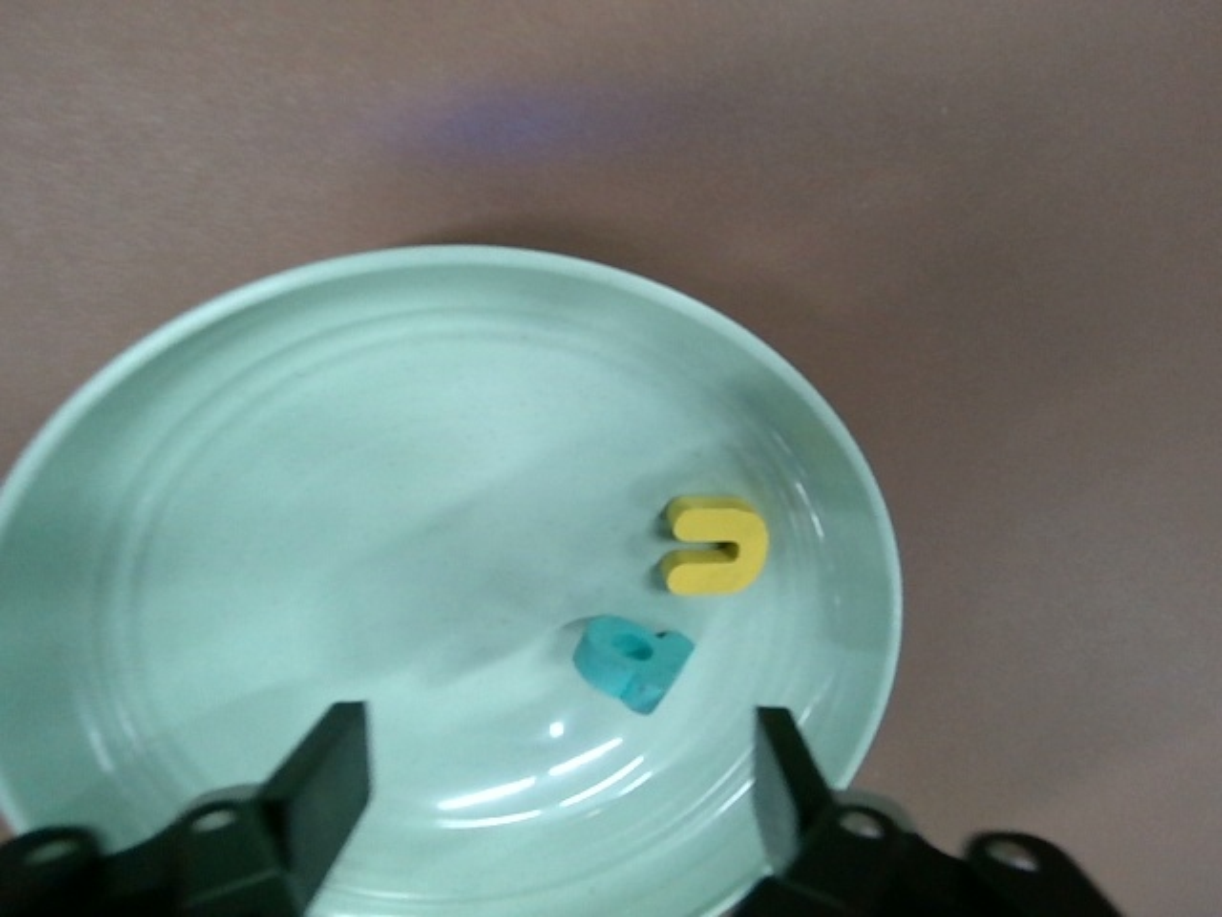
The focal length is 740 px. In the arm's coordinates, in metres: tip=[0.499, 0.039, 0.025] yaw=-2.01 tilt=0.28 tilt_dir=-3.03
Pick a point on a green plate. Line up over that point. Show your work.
Green plate: at (231, 497)
Where the gripper would land: (555, 657)
Error right in the image ≈ -0.068 m
Error up in the image ≈ 0.051 m
Image right, in the arm's axes = (cos(yaw), sin(yaw)) = (cos(-2.01), sin(-2.01)) = (-0.425, -0.905)
Image up, in the arm's axes = (-sin(yaw), cos(yaw)) = (0.905, -0.425)
Move = error right × image right + error up × image up = -0.068 × (-0.425, -0.905) + 0.051 × (0.905, -0.425) = (0.075, 0.040) m
Goal = tip + move = (0.499, 0.039) + (0.075, 0.040) = (0.574, 0.079) m
Length of the move = √(0.075² + 0.040²) = 0.085 m
Lined up already (within 0.02 m)? 0.085 ≥ 0.02, so no
